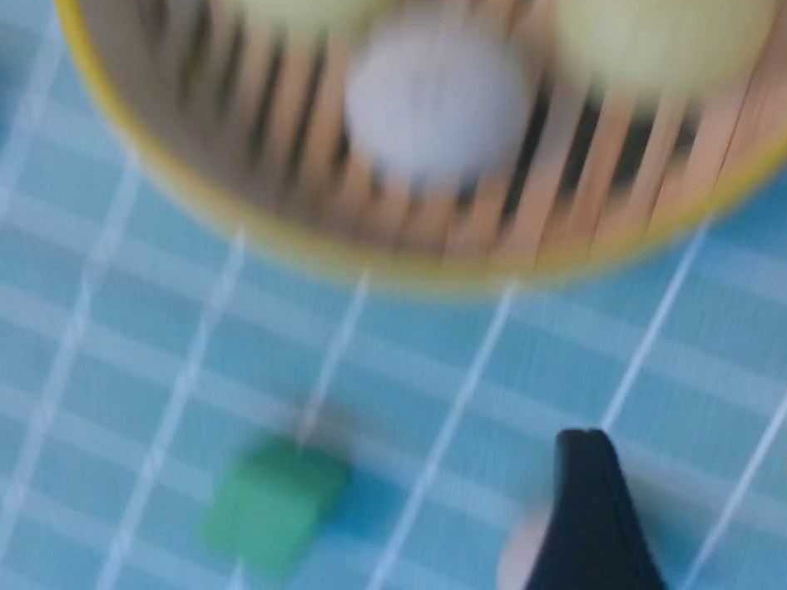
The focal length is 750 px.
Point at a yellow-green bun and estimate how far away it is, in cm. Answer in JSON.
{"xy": [660, 42], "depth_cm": 18.7}
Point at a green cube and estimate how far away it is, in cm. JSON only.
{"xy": [279, 493], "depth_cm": 24.6}
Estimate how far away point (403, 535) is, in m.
0.27
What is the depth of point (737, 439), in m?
0.25
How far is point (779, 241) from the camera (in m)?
0.24
